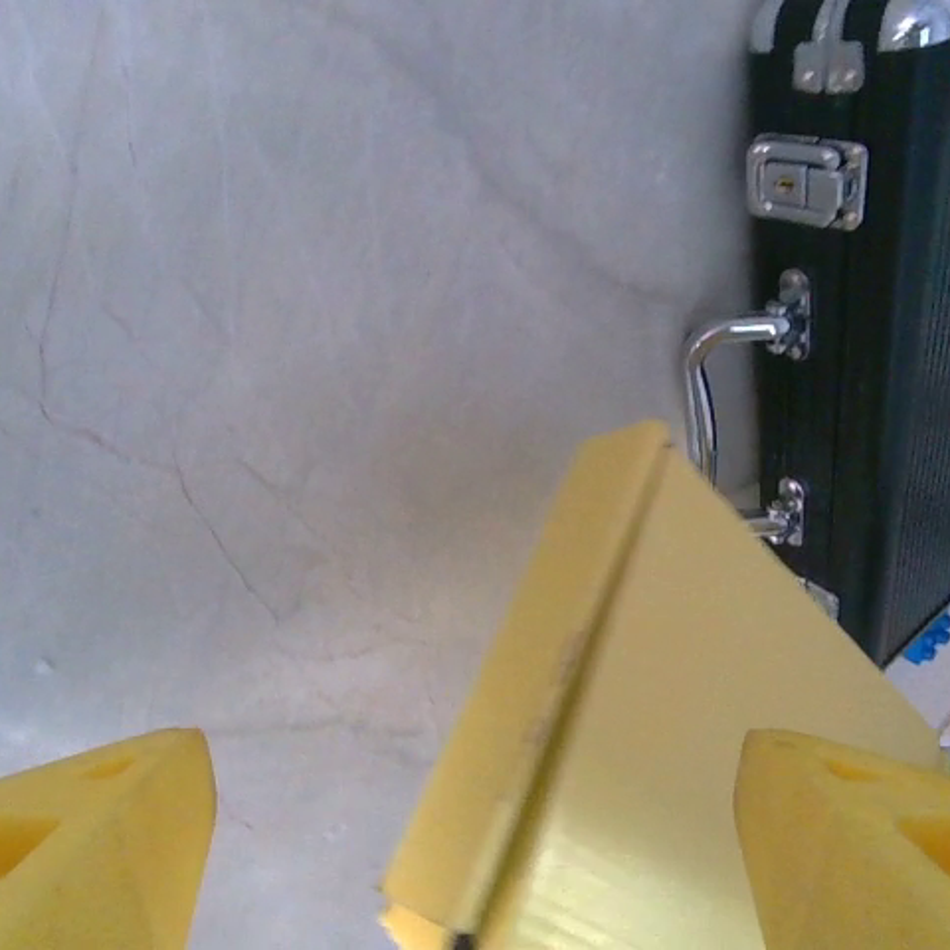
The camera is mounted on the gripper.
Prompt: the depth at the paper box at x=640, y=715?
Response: about 6.9 inches

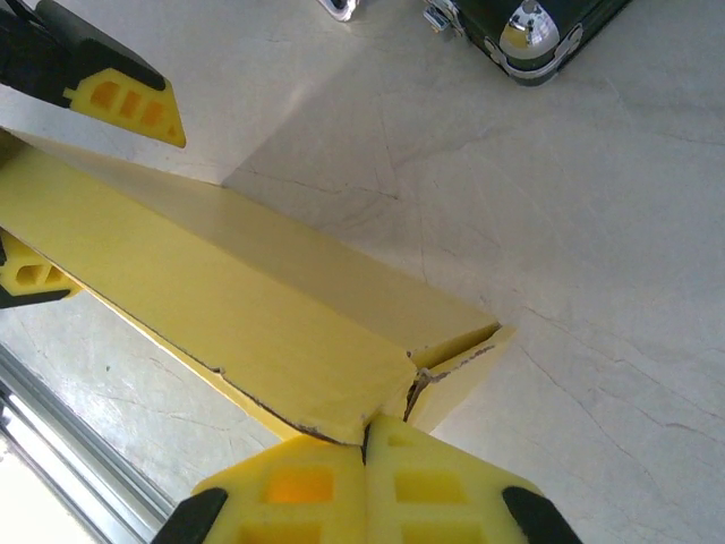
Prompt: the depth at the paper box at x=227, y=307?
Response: about 4.3 inches

